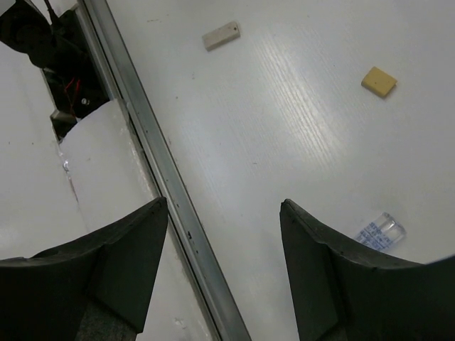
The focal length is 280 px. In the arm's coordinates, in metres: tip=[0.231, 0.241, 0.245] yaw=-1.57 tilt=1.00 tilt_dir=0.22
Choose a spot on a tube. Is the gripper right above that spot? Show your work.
Tube: pixel (380, 230)
Spot straight below the gripper: (286, 198)
Gap right in the picture ≈ 0.107 m
Gap up in the picture ≈ -0.033 m
Picture right, in the arm's axes = (cos(yaw), sin(yaw)) = (cos(-1.57), sin(-1.57)) = (0.001, -1.000)
Picture up, in the arm's axes = (-sin(yaw), cos(yaw)) = (1.000, 0.001)
Move = gap right × picture right + gap up × picture up = 0.107 × (0.001, -1.000) + (-0.033) × (1.000, 0.001) = (-0.033, -0.107) m
Target = tip + move = (0.231, 0.241) + (-0.033, -0.107) = (0.198, 0.134) m
Length of the move = √((-0.033)² + (-0.107)²) = 0.112 m
Lined up (within 0.02 m)? 0.112 ≥ 0.02, so no
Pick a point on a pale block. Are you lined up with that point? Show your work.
Pale block: pixel (221, 36)
Spot straight below the gripper: (286, 198)
Gap right in the picture ≈ -0.087 m
Gap up in the picture ≈ 0.230 m
Picture right, in the arm's axes = (cos(yaw), sin(yaw)) = (cos(-1.57), sin(-1.57)) = (0.001, -1.000)
Picture up, in the arm's axes = (-sin(yaw), cos(yaw)) = (1.000, 0.001)
Move = gap right × picture right + gap up × picture up = -0.087 × (0.001, -1.000) + 0.230 × (1.000, 0.001) = (0.230, 0.087) m
Target = tip + move = (0.231, 0.241) + (0.230, 0.087) = (0.461, 0.328) m
Length of the move = √(0.230² + 0.087²) = 0.246 m
Lined up (within 0.02 m)? 0.246 ≥ 0.02, so no
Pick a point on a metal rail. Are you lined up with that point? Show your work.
Metal rail: pixel (160, 174)
Spot straight below the gripper: (286, 198)
Gap right in the picture ≈ -0.199 m
Gap up in the picture ≈ 0.035 m
Picture right, in the arm's axes = (cos(yaw), sin(yaw)) = (cos(-1.57), sin(-1.57)) = (0.001, -1.000)
Picture up, in the arm's axes = (-sin(yaw), cos(yaw)) = (1.000, 0.001)
Move = gap right × picture right + gap up × picture up = -0.199 × (0.001, -1.000) + 0.035 × (1.000, 0.001) = (0.035, 0.199) m
Target = tip + move = (0.231, 0.241) + (0.035, 0.199) = (0.266, 0.440) m
Length of the move = √(0.035² + 0.199²) = 0.202 m
Lined up (within 0.02 m)? 0.202 ≥ 0.02, so no
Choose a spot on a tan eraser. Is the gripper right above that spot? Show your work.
Tan eraser: pixel (378, 81)
Spot straight below the gripper: (286, 198)
Gap right in the picture ≈ 0.112 m
Gap up in the picture ≈ 0.139 m
Picture right, in the arm's axes = (cos(yaw), sin(yaw)) = (cos(-1.57), sin(-1.57)) = (0.001, -1.000)
Picture up, in the arm's axes = (-sin(yaw), cos(yaw)) = (1.000, 0.001)
Move = gap right × picture right + gap up × picture up = 0.112 × (0.001, -1.000) + 0.139 × (1.000, 0.001) = (0.139, -0.112) m
Target = tip + move = (0.231, 0.241) + (0.139, -0.112) = (0.370, 0.129) m
Length of the move = √(0.139² + (-0.112)²) = 0.179 m
Lined up (within 0.02 m)? 0.179 ≥ 0.02, so no
